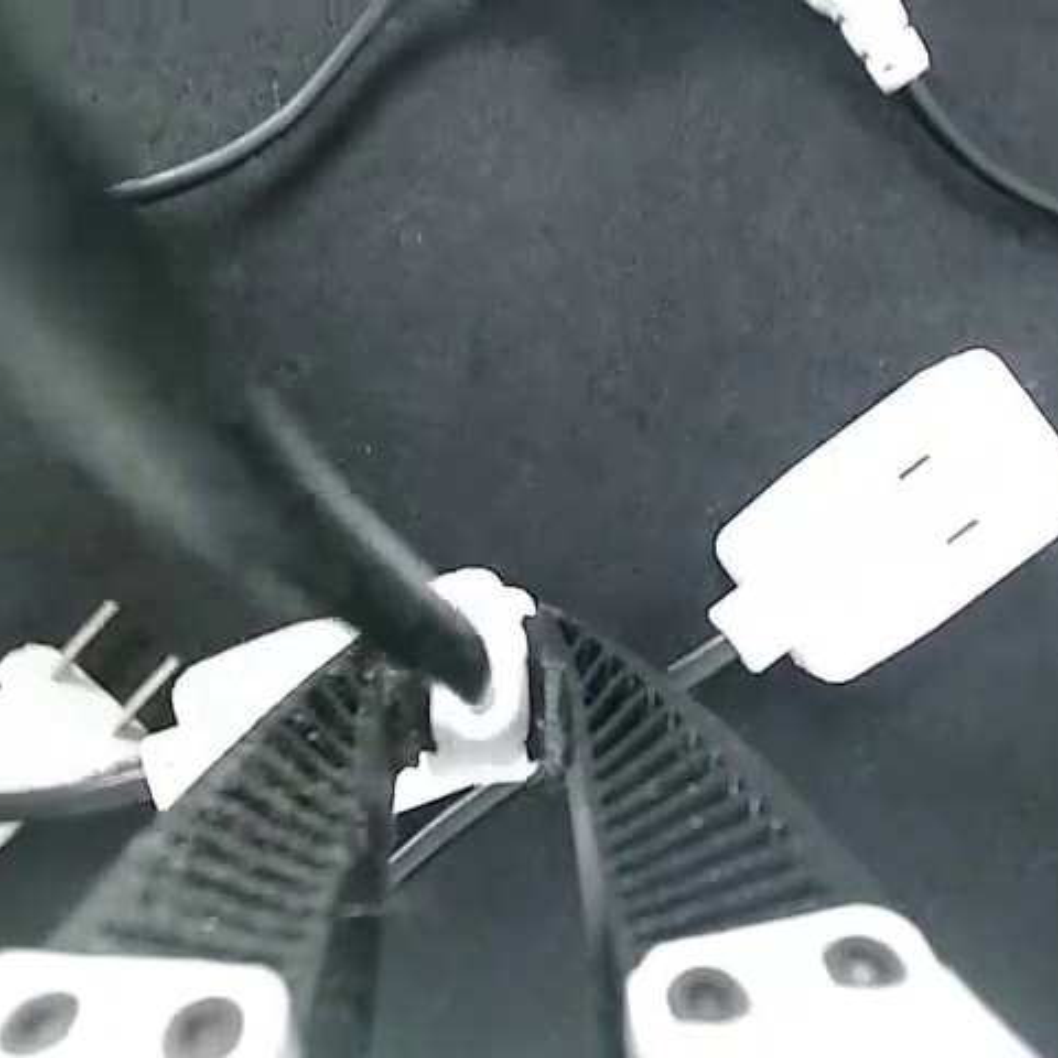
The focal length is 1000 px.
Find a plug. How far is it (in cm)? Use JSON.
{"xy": [951, 483], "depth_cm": 14.5}
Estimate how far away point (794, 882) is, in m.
0.085
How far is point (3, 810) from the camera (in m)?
0.149
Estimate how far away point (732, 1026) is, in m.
0.072
